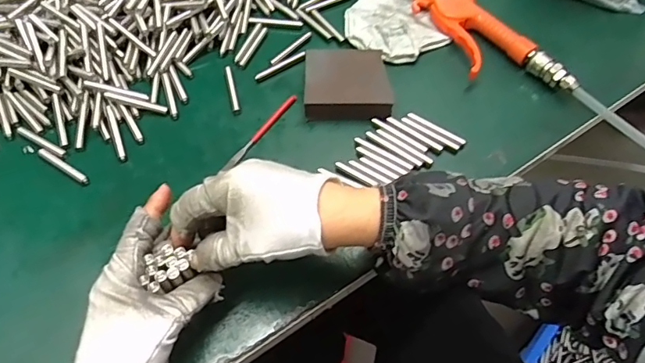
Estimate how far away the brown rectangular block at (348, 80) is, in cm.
44.5
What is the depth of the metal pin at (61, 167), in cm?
41.6
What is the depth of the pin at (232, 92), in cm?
46.1
